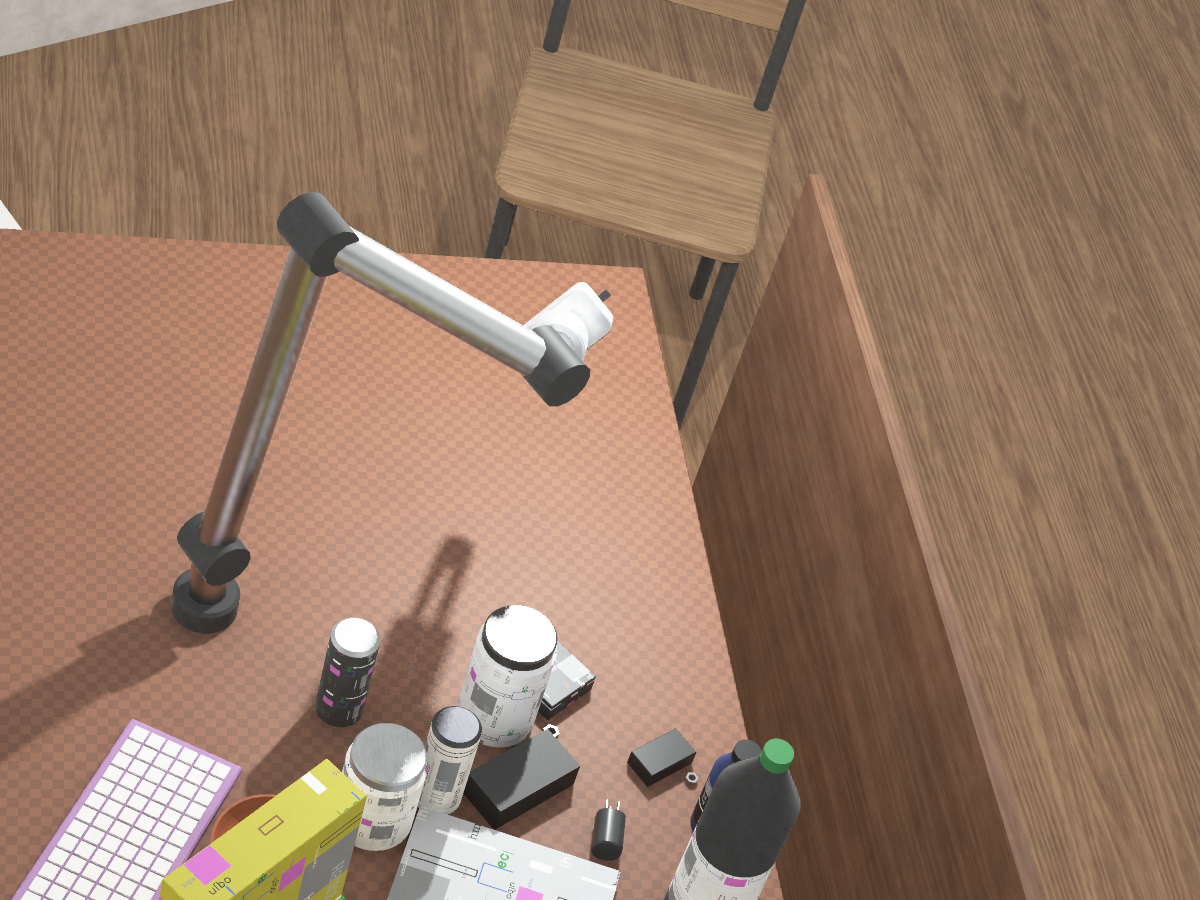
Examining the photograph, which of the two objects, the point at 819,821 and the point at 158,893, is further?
the point at 819,821

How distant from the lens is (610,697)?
269.1 cm

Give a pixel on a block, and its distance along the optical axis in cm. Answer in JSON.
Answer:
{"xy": [521, 779], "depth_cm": 254.4}

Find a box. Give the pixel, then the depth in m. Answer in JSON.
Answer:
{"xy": [661, 757], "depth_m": 2.621}

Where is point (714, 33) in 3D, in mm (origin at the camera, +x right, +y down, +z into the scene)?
(243, -883, 5034)

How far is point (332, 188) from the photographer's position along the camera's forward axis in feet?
14.563

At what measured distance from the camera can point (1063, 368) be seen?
455.0 centimetres

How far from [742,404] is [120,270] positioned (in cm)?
90.3

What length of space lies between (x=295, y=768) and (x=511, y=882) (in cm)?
26.4

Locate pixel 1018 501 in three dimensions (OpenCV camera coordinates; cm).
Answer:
(75.4, 9.3, 427.6)

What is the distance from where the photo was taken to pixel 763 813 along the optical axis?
231.2 cm

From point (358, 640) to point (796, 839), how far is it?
825mm

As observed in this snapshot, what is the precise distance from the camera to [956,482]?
4.274 metres

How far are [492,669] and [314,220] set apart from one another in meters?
0.538

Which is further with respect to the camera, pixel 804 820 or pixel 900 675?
pixel 804 820

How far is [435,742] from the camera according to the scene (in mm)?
2445

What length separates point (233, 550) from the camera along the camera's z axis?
2541 mm

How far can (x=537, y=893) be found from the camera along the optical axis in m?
2.475
